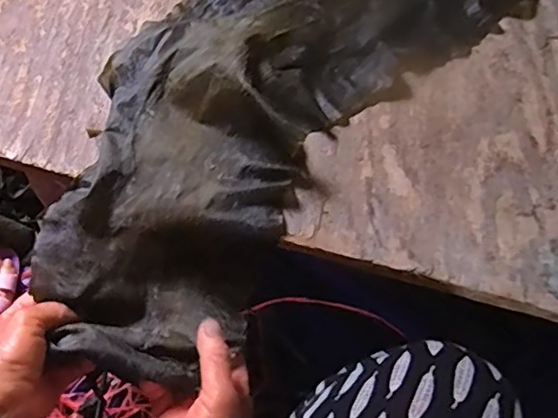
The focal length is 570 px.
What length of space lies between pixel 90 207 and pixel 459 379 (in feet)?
0.94

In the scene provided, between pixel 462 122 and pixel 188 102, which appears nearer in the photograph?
pixel 188 102

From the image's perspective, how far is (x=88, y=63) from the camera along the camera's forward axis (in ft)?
1.60

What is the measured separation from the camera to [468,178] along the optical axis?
0.51 m

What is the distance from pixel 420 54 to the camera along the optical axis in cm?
55.9

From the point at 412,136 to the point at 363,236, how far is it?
4.25 inches

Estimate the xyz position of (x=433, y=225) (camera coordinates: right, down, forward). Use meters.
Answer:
(0.120, 0.013, 0.487)

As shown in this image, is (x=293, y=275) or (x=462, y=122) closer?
(x=462, y=122)

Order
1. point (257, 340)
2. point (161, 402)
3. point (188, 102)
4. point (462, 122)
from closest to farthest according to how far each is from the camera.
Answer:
point (161, 402) < point (188, 102) < point (462, 122) < point (257, 340)

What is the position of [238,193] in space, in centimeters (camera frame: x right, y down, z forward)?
(-3.4, -1.2, 45.7)

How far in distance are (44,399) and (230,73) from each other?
286 mm

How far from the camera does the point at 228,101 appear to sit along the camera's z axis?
0.47 m

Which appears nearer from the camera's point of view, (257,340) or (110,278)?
(110,278)

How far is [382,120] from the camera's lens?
521 millimetres

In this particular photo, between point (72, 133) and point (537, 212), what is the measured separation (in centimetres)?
39.0

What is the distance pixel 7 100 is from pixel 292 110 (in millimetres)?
244

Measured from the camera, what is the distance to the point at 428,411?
38.9 centimetres

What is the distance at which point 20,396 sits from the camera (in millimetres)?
352

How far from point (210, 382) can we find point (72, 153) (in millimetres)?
218

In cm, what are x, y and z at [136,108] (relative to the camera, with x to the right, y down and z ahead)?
(-12.1, -8.5, 46.8)

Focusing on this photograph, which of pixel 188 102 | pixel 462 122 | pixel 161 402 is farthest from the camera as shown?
pixel 462 122

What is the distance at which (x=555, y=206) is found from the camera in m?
0.52

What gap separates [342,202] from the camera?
1.578 feet
